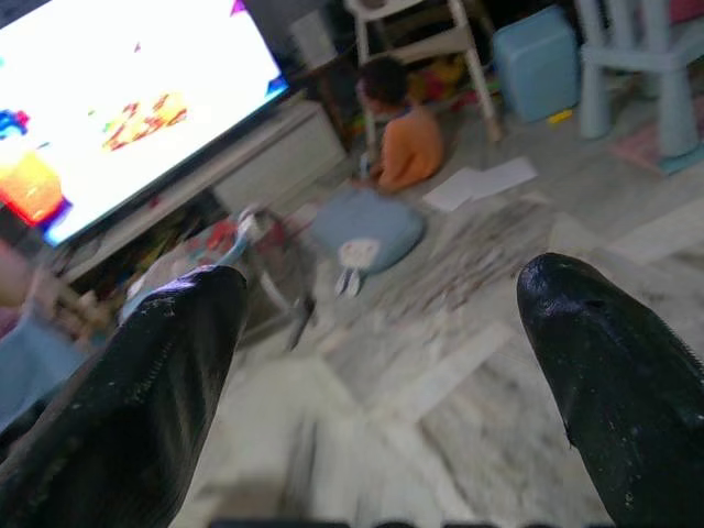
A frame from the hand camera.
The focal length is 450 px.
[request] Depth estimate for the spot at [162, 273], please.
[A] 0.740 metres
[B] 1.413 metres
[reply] B
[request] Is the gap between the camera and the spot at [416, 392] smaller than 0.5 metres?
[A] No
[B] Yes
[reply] A
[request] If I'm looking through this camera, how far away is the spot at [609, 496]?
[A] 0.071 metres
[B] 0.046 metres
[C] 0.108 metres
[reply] A
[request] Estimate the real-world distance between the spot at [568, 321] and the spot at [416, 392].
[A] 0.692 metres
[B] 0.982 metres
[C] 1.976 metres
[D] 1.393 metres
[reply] B
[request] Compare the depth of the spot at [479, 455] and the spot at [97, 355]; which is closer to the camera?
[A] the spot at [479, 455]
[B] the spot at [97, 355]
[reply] B
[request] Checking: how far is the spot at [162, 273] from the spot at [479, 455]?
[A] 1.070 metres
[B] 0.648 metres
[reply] A
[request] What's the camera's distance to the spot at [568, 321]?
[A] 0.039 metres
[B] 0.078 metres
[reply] B
